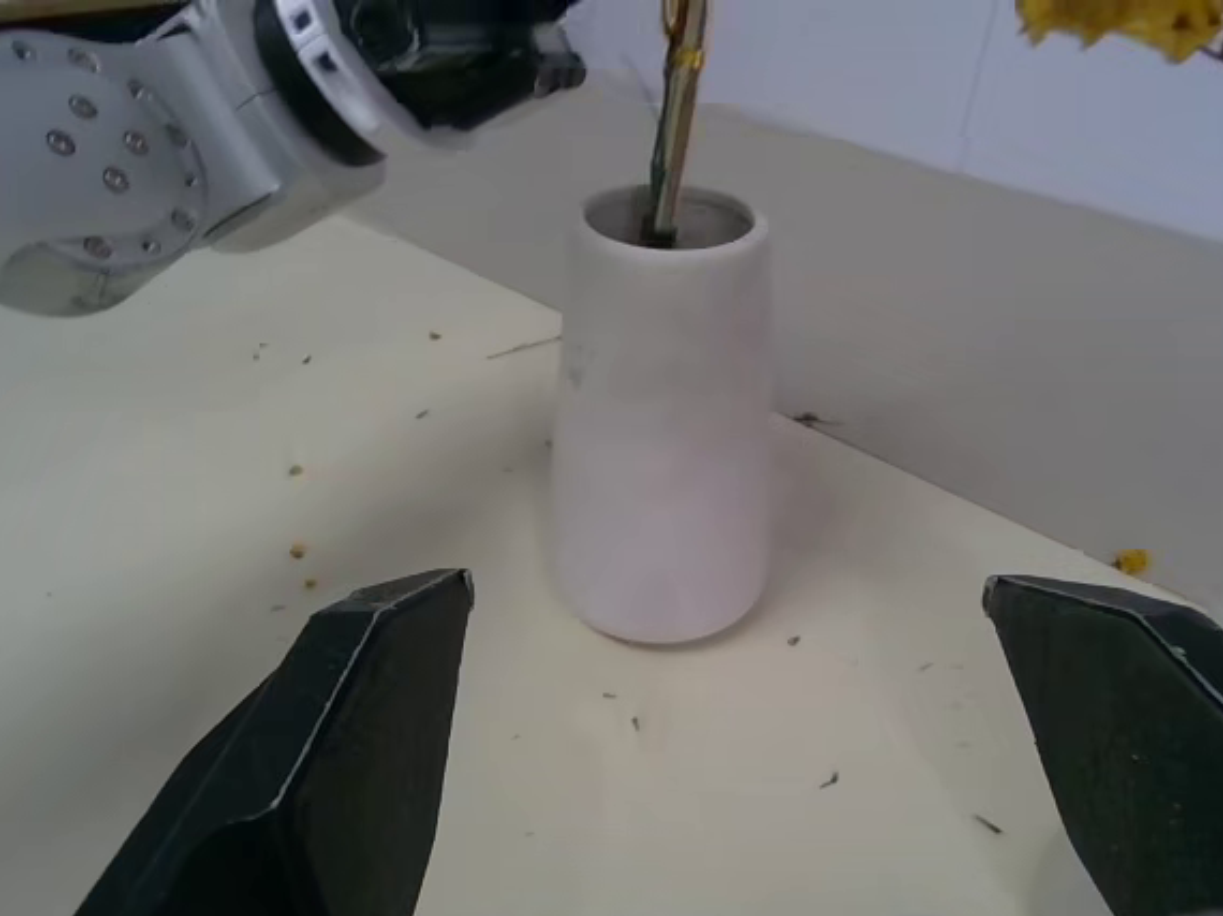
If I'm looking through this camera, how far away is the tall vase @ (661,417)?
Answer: 9.6 inches
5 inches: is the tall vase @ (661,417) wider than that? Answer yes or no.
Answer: no
